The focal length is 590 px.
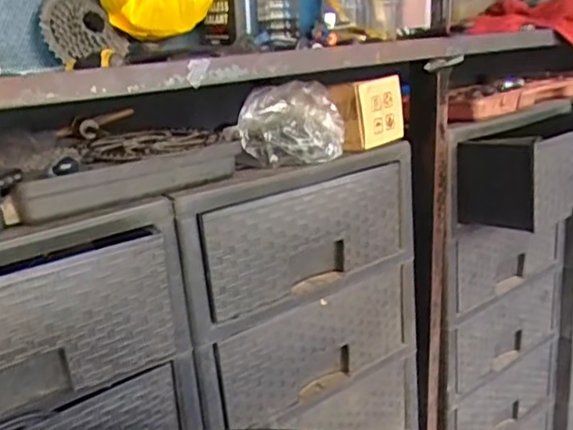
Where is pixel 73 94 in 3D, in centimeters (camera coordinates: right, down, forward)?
(-17.6, -10.0, 48.7)

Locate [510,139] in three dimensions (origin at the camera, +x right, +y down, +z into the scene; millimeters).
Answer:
(379, -127, 996)

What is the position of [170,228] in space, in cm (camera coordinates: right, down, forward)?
(-11.7, 1.4, 59.2)

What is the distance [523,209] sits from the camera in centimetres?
83.4

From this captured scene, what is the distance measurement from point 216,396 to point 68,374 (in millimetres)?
187

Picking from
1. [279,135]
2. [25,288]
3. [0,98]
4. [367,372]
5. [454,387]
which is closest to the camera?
[0,98]

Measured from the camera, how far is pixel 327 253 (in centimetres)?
74.6

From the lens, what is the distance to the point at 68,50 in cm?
81.3

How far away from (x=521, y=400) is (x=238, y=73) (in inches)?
36.40

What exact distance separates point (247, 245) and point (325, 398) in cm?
27.2

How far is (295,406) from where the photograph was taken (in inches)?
29.80

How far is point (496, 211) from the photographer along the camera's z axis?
853 millimetres

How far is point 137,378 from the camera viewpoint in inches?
23.74

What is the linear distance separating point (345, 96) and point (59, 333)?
16.33 inches

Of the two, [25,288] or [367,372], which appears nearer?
[25,288]

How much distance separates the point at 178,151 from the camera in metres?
0.602

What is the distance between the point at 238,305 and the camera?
26.32 inches

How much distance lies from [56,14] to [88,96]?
0.393 m

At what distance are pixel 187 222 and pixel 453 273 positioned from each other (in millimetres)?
500

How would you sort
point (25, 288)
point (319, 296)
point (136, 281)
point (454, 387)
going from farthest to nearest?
1. point (454, 387)
2. point (319, 296)
3. point (136, 281)
4. point (25, 288)

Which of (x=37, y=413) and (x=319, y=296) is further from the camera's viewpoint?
(x=319, y=296)

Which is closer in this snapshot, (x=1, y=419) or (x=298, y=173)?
(x=1, y=419)

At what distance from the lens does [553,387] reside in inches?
48.22
